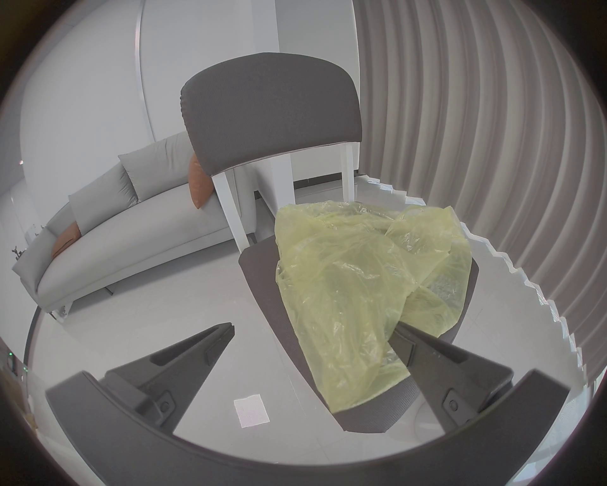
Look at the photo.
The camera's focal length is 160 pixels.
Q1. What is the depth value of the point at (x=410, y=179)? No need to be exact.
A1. 130 centimetres

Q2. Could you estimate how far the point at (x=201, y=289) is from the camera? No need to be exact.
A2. 79 centimetres

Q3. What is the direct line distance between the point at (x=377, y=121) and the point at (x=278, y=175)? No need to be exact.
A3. 135 centimetres

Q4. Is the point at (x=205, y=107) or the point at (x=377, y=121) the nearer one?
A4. the point at (x=205, y=107)

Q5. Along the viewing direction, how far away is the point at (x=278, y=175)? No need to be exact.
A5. 88 centimetres

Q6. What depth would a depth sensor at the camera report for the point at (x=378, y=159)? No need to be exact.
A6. 158 centimetres

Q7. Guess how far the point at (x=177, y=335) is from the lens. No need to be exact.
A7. 59 centimetres

